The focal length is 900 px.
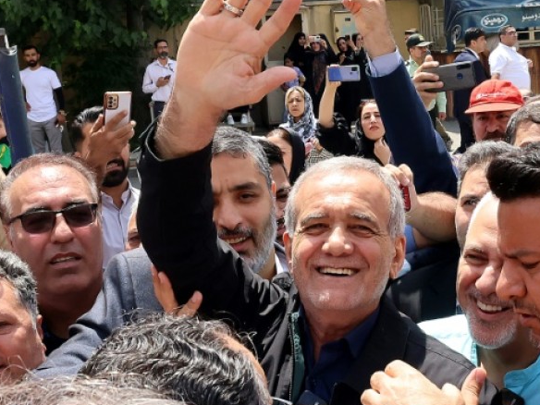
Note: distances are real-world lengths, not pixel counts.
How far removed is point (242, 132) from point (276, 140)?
219 centimetres

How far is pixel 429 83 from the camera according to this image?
4.28 m

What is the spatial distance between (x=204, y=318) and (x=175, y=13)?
12.6 metres

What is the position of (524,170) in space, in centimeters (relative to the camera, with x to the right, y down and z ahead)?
(58, -7, 202)

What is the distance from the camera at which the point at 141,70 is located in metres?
15.3

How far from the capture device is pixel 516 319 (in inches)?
92.8

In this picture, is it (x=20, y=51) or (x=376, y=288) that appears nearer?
(x=376, y=288)

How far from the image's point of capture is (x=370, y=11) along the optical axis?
3.48 metres

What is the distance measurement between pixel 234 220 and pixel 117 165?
1637 millimetres

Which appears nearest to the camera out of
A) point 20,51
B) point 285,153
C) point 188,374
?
point 188,374

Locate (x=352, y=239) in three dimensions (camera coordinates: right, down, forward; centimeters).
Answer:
(22, 10, 238)

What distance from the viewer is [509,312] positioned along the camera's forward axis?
2392mm

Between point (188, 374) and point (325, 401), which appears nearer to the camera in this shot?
point (188, 374)

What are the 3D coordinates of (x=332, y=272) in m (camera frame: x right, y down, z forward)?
(0.16, 0.18, 2.36)

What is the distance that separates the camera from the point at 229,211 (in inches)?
119

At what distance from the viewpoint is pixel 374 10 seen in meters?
3.48

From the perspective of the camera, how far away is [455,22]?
1730cm

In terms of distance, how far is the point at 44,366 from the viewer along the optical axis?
7.57 ft

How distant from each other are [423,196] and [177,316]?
167cm

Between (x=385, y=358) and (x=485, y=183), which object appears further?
(x=485, y=183)

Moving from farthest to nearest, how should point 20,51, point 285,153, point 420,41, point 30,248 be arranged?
point 20,51, point 420,41, point 285,153, point 30,248

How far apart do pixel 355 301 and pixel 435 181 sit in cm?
155

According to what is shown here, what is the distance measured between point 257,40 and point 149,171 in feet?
1.43
